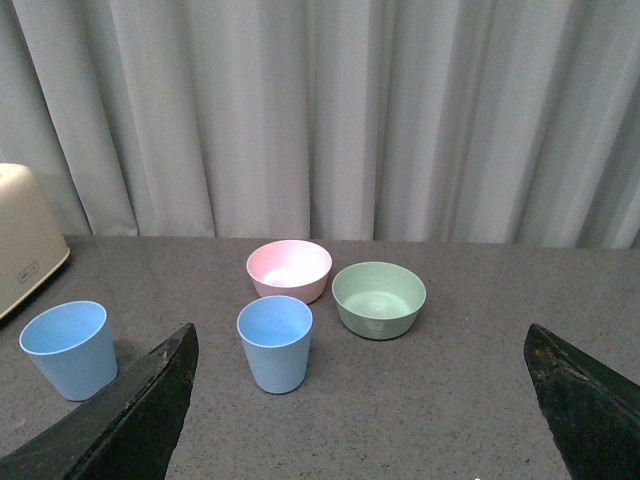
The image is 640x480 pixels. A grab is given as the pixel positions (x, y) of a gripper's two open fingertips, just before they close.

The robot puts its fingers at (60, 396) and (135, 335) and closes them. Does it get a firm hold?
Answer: No

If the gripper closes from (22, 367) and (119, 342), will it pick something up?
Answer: Yes

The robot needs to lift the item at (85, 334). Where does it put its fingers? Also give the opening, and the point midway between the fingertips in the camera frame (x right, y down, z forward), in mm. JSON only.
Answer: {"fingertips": [[21, 367], [118, 327]], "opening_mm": 90, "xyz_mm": [-254, 104, 406]}

